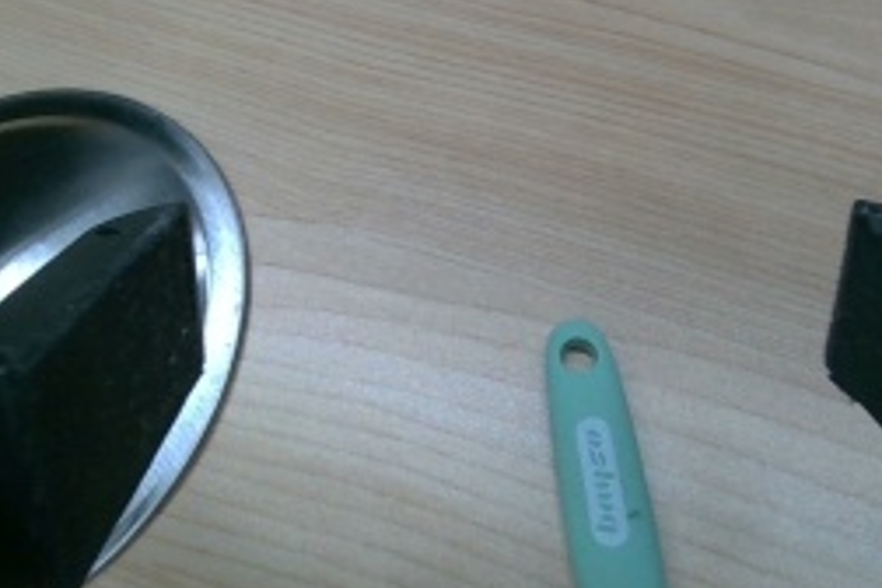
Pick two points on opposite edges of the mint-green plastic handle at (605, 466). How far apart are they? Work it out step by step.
Actual size ≈ 1.7 cm
Edge pixels: (559, 476), (641, 460)
Apparent size = √((641 - 559)² + (476 - 460)²) = 84 px
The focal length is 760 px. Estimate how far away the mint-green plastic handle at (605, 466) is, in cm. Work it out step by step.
Distance from the camera = focal length × actual size / apparent size = 760 × 1.7 / 84 = 15.4 cm
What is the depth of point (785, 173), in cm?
18.5
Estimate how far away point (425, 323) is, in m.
0.182
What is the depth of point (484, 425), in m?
0.168
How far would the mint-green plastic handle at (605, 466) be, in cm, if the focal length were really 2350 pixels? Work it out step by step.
Distance from the camera = focal length × actual size / apparent size = 2350 × 1.7 / 84 = 47.6 cm
